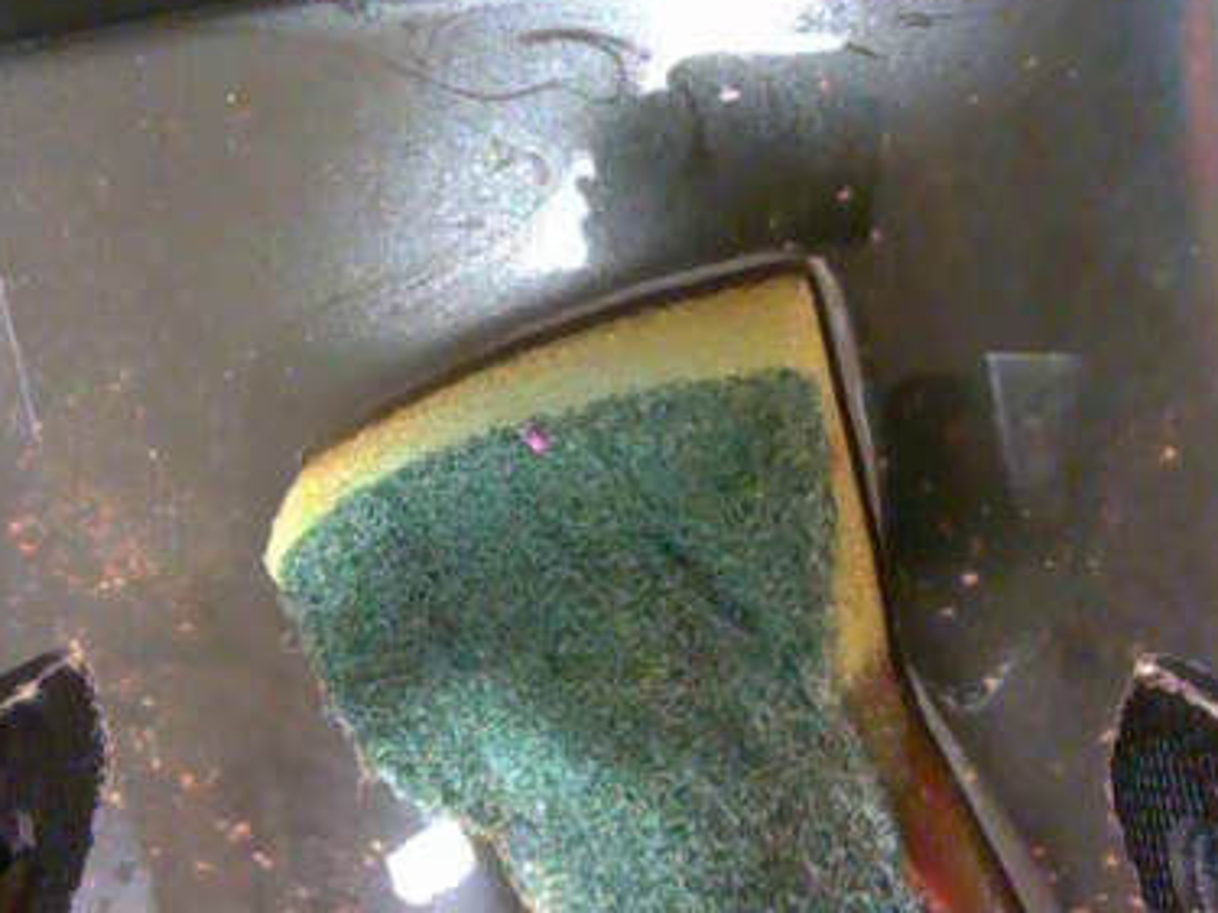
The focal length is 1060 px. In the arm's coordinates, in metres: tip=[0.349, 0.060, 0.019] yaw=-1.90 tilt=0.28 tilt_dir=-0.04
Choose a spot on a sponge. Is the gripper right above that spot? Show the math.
Sponge: pixel (573, 550)
Where the gripper would land: (601, 710)
Gap right in the picture ~ -0.002 m
Gap up in the picture ~ 0.015 m
Picture right, in the arm's axes = (cos(yaw), sin(yaw)) = (cos(-1.90), sin(-1.90)) = (-0.323, -0.946)
Picture up, in the arm's axes = (-sin(yaw), cos(yaw)) = (0.946, -0.323)
Move = gap right * picture right + gap up * picture up = -0.002 * (-0.323, -0.946) + 0.015 * (0.946, -0.323) = (0.015, -0.003) m
Goal = tip + move = (0.349, 0.060) + (0.015, -0.003) = (0.364, 0.057) m
Length of the move = sqrt(0.015**2 + (-0.003)**2) = 0.015 m
Lined up (within 0.02 m)? 0.015 < 0.02, so yes
